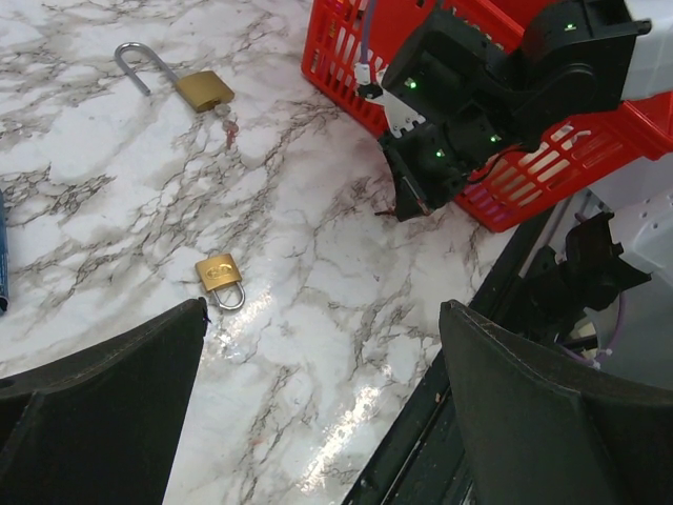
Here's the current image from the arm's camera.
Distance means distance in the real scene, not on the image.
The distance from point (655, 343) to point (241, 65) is 73.6 centimeters.
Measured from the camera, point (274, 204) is 48.0 centimeters away.
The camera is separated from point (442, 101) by 33.0 centimeters.
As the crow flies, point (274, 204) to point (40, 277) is 23.7 centimeters.
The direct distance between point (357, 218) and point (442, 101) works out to 21.0 centimeters.
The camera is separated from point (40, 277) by 35.0 centimeters.
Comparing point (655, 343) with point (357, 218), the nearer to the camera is point (357, 218).
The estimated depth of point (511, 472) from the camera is 8.8 centimeters.
